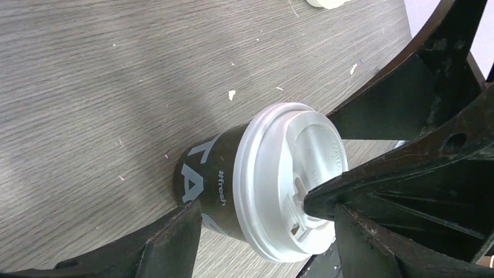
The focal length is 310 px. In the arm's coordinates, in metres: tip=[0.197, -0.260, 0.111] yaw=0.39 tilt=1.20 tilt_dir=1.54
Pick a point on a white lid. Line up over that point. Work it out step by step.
White lid: pixel (291, 157)
Where the gripper would land: (266, 208)
Error right in the picture ≈ 0.005 m
Error up in the picture ≈ 0.025 m
Picture right, in the arm's axes = (cos(yaw), sin(yaw)) = (cos(0.39), sin(0.39)) = (0.925, 0.380)
Picture up, in the arm's axes = (-sin(yaw), cos(yaw)) = (-0.380, 0.925)
Move = error right × picture right + error up × picture up = 0.005 × (0.925, 0.380) + 0.025 × (-0.380, 0.925) = (-0.005, 0.025) m
Target = tip + move = (0.197, -0.260) + (-0.005, 0.025) = (0.192, -0.235) m
Length of the move = √((-0.005)² + 0.025²) = 0.025 m
Lined up before moving (within 0.02 m)? 0.025 ≥ 0.02, so no
